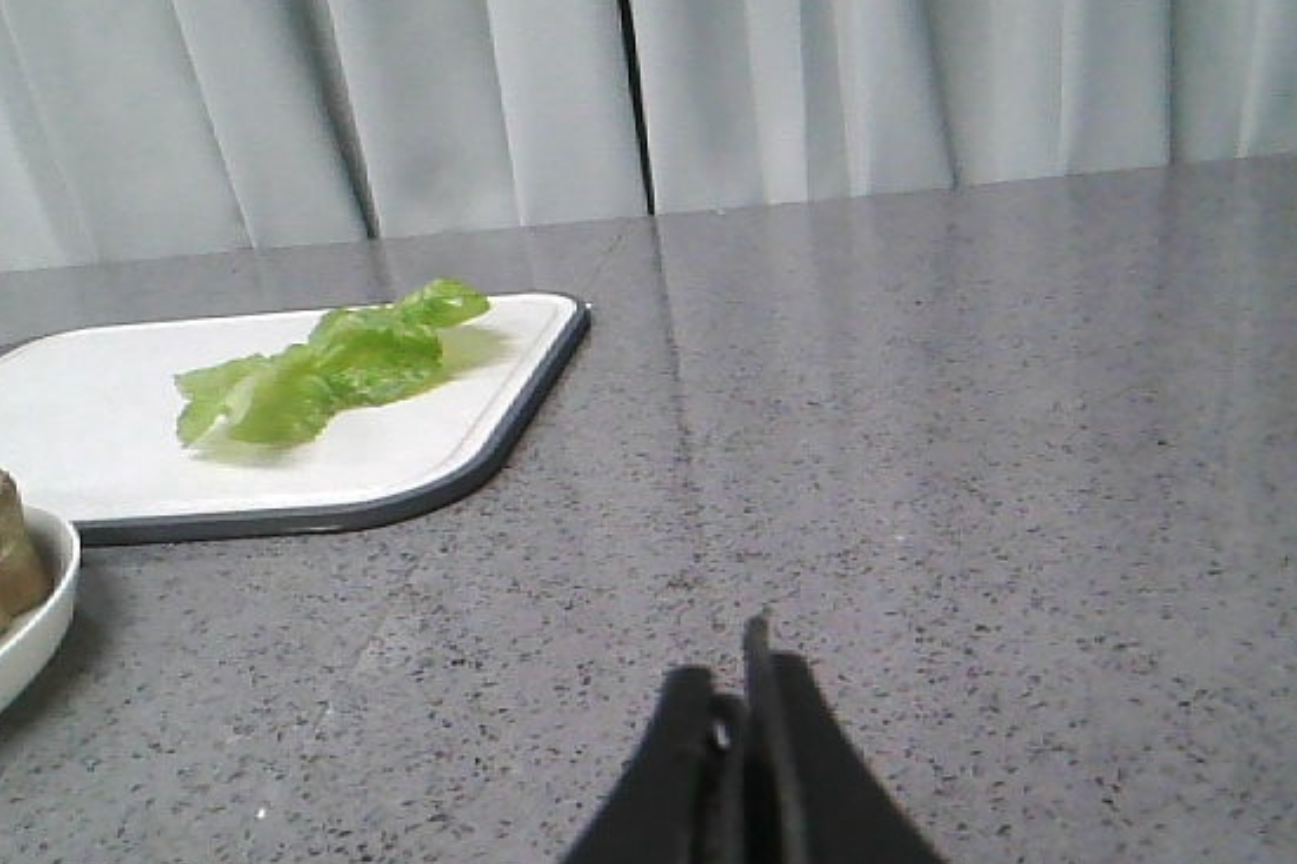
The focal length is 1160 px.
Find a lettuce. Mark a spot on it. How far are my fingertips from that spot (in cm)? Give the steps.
Where the fingertips would meet: pixel (747, 752), depth ≈ 11.7 cm
Lettuce: pixel (366, 356), depth ≈ 49.1 cm
Forward = object depth - fingertip depth = 49.1 - 11.7 = 37.4 cm
Right of the fingertips ≈ -15.1 cm
Down from the fingertips ≈ -6.5 cm
Distance = √(forward² + right² + down²) = √(37.4² + (-15.1)² + (-6.5)²) = 40.9 cm
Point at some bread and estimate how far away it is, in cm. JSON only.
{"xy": [10, 580], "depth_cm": 34.6}
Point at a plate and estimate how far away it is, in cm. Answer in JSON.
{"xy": [10, 662], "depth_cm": 29.9}
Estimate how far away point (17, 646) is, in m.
0.302
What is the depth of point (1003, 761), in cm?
24.9
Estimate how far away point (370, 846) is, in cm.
24.7
